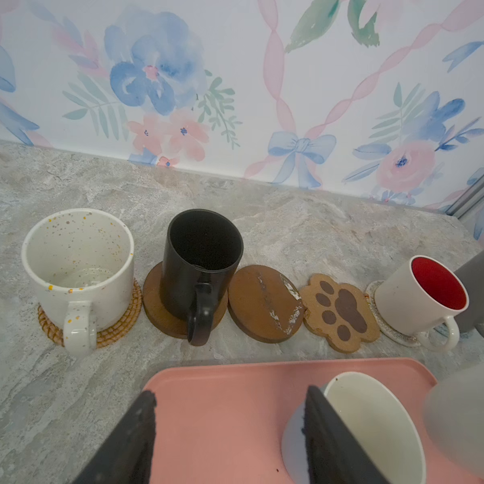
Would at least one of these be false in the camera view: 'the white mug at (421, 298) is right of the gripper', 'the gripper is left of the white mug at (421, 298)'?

No.

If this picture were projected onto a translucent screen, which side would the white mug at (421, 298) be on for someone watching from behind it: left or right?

Left.

